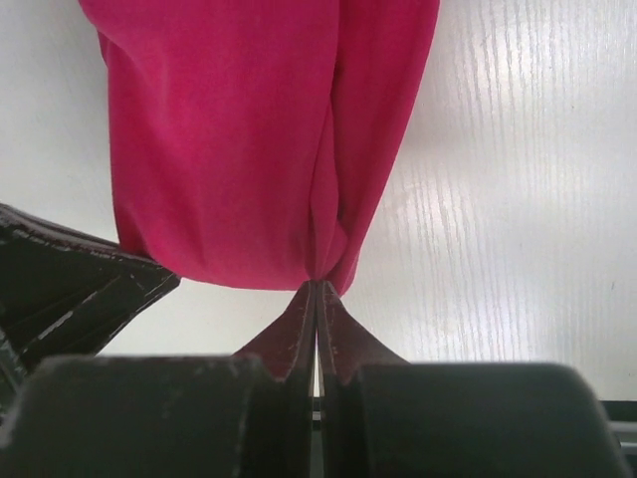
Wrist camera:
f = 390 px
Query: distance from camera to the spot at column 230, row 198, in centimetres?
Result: Maybe 17.7 cm.
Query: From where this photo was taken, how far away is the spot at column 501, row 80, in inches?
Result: The spot at column 501, row 80 sits about 7.3 in away.
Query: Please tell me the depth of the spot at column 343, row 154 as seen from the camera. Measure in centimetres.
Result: The camera is 18.2 cm from the spot at column 343, row 154.
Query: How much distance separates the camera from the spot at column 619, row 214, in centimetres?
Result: Approximately 20.0 cm.
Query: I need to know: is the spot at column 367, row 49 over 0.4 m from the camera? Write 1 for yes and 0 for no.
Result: 0
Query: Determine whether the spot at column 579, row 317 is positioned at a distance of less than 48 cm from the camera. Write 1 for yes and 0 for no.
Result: 1
